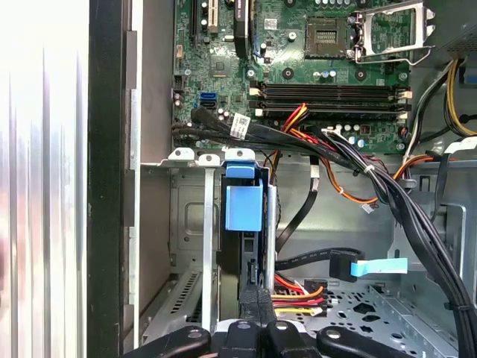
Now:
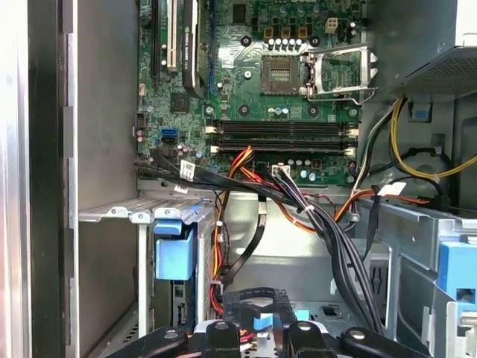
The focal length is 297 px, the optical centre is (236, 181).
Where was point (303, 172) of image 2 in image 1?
[351, 138]
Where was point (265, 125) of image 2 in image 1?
[311, 89]
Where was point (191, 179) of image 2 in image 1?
[242, 136]
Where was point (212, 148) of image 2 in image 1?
[256, 110]
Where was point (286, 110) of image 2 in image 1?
[333, 73]
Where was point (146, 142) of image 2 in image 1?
[183, 107]
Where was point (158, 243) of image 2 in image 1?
[228, 189]
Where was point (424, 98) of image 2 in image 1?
out of view
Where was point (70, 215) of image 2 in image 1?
[131, 154]
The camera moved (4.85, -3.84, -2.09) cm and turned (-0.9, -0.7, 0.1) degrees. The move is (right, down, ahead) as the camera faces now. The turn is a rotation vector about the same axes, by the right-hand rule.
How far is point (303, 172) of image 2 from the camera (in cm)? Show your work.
Same point in image 1: (351, 138)
Lens distortion: small
Corrected for the turn = (351, 138) rotated by (0.9, 0.7, -0.1) degrees = (355, 133)
Shift in x = 355 - 303 = 52 px
Pixels from centre = 355 - 236 = 119 px
Depth = (focal length * move right - pixels from centre * move ahead) / shift = (297 * 4.85 - 119 * (-2.09)) / 52 = (1440.45 - (-248.71)) / 52 = 1689.16 / 52 = 32.5 cm
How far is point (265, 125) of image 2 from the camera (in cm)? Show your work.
Same point in image 1: (311, 89)
Lens distortion: small
Corrected for the turn = (311, 89) rotated by (0.9, 0.7, -0.1) degrees = (315, 83)
Shift in x = 315 - 265 = 50 px
Pixels from centre = 315 - 236 = 79 px
Depth = (focal length * move right - pixels from centre * move ahead) / shift = (297 * 4.85 - 79 * (-2.09)) / 50 = (1440.45 - (-165.11)) / 50 = 1605.56 / 50 = 32.1 cm
